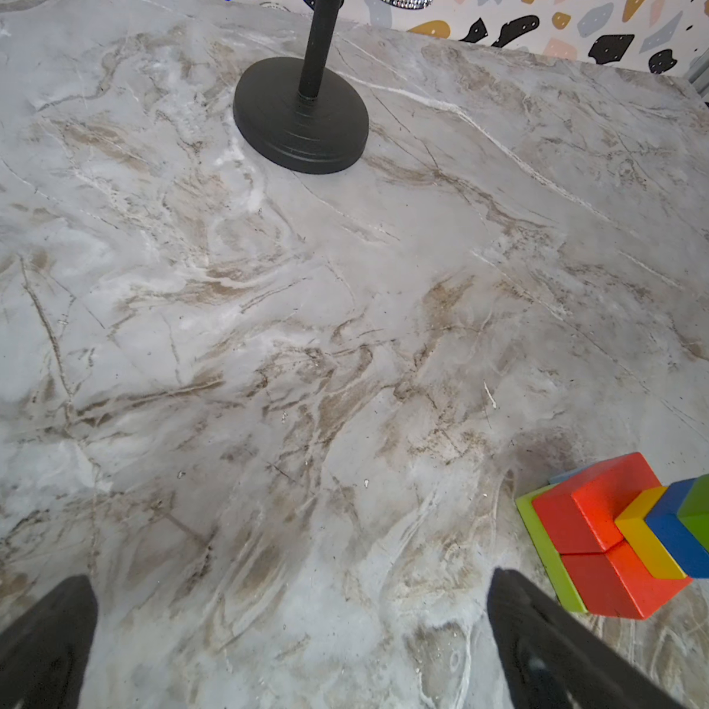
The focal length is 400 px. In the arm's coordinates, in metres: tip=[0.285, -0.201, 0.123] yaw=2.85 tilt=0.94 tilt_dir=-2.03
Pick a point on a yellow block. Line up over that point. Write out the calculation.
Yellow block: pixel (642, 540)
Where the gripper would land: (238, 594)
Offset right in the image ≈ 0.188 m
Offset up in the image ≈ 0.020 m
Image right, in the arm's axes = (cos(yaw), sin(yaw)) = (cos(2.85), sin(2.85)) = (-0.958, 0.287)
Image up, in the arm's axes = (-sin(yaw), cos(yaw)) = (-0.287, -0.958)
Move = offset right * image right + offset up * image up = 0.188 * (-0.958, 0.287) + 0.020 * (-0.287, -0.958) = (-0.186, 0.035) m
Goal = tip + move = (0.285, -0.201) + (-0.186, 0.035) = (0.099, -0.166) m
Distance to move = sqrt((-0.186)^2 + 0.035^2) = 0.189 m
Lined up to begin with (within 0.02 m)? 0.189 >= 0.02, so no
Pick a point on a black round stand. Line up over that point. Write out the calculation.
Black round stand: pixel (303, 126)
Where the gripper would land: (238, 594)
Offset right in the image ≈ 0.033 m
Offset up in the image ≈ 0.304 m
Image right, in the arm's axes = (cos(yaw), sin(yaw)) = (cos(2.85), sin(2.85)) = (-0.958, 0.287)
Image up, in the arm's axes = (-sin(yaw), cos(yaw)) = (-0.287, -0.958)
Move = offset right * image right + offset up * image up = 0.033 * (-0.958, 0.287) + 0.304 * (-0.287, -0.958) = (-0.119, -0.282) m
Goal = tip + move = (0.285, -0.201) + (-0.119, -0.282) = (0.166, -0.483) m
Distance to move = sqrt((-0.119)^2 + (-0.282)^2) = 0.306 m
Lined up to begin with (within 0.02 m)? 0.306 >= 0.02, so no
